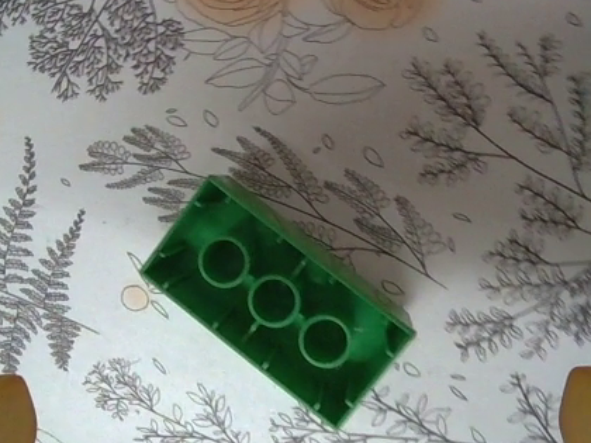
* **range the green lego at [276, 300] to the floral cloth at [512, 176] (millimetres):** 72
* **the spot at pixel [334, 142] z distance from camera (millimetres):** 154
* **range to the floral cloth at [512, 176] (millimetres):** 149
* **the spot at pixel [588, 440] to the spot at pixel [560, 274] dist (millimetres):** 68
